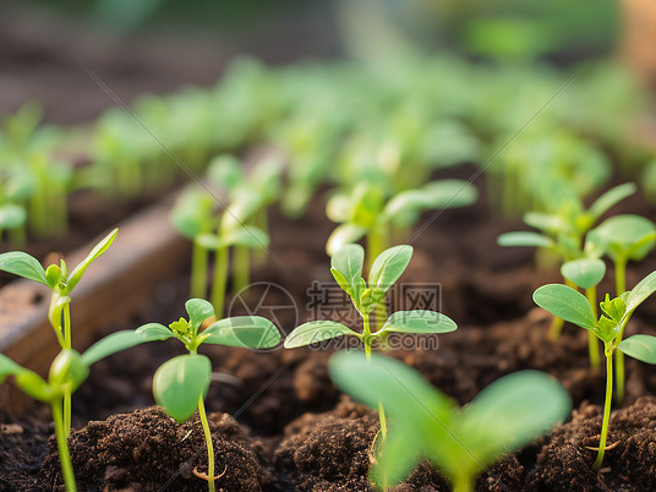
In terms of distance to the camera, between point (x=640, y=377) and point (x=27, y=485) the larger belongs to point (x=640, y=377).
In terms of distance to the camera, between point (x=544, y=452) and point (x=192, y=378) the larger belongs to point (x=544, y=452).
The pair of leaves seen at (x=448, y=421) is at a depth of 15 centimetres.
